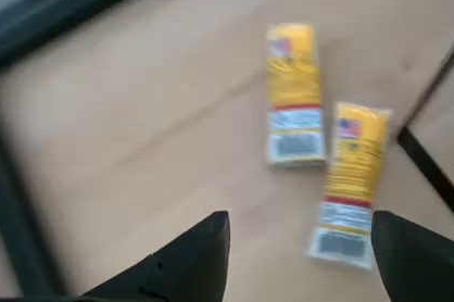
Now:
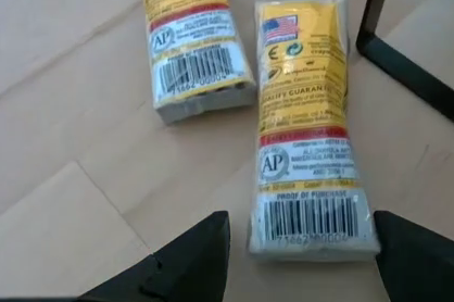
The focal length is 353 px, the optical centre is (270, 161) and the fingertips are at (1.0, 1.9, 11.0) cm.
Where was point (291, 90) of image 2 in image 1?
[346, 174]
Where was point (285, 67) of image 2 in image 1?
[346, 158]
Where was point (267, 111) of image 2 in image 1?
[331, 181]
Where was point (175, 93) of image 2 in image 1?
[281, 157]
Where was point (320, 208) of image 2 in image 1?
[347, 242]
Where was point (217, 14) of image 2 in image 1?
[313, 112]
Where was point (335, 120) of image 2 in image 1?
[366, 197]
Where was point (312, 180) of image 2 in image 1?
[346, 227]
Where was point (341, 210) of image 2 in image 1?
[357, 245]
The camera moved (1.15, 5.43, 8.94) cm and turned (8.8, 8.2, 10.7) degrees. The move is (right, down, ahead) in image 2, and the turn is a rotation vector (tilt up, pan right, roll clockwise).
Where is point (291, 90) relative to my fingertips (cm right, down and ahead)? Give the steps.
In image 1: (346, 174)
Lens distortion: small
With the camera's turn undone = (346, 174) rotated by (-8.8, -8.2, -10.7) degrees = (301, 218)
Disparity in y = 218 − 90 = 128 px
Pixels from centre = 218 − 161 = 57 px
Depth = (focal length × move down − pixels from centre × move ahead) ÷ disparity = (353 × 5.43 − 57 × 8.94) ÷ 128 = (1916.79 − 509.58) ÷ 128 = 1407.21 ÷ 128 = 11.0 cm
Right of the camera = (x − centre x) × depth ÷ focal length = (291 − 270) × 11.0 ÷ 353 = 0.7 cm
Down from the camera = (y − centre y) × depth ÷ focal length = (90 − 161) × 11.0 ÷ 353 = -2.2 cm
Offset = (right, down, depth) − fingertips = (0.7, -2.2, 11.0) − (1.0, 1.9, 11.0) = (-0.3, -4.1, 0.0) cm
Between the fingers? no
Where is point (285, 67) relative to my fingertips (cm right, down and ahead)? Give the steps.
In image 1: (346, 158)
Lens distortion: small
With the camera's turn undone = (346, 158) rotated by (-8.8, -8.2, -10.7) degrees = (298, 203)
Disparity in y = 203 − 67 = 136 px
Pixels from centre = 203 − 161 = 42 px
Depth = (focal length × move down − pixels from centre × move ahead) ÷ disparity = (353 × 5.43 − 42 × 8.94) ÷ 136 = (1916.79 − 375.48) ÷ 136 = 1541.31 ÷ 136 = 11.3 cm
Right of the camera = (x − centre x) × depth ÷ focal length = (285 − 270) × 11.3 ÷ 353 = 0.5 cm
Down from the camera = (y − centre y) × depth ÷ focal length = (67 − 161) × 11.3 ÷ 353 = -3.0 cm
Offset = (right, down, depth) − fingertips = (0.5, -3.0, 11.3) − (1.0, 1.9, 11.0) = (-0.5, -4.9, 0.3) cm
Between the fingers? no
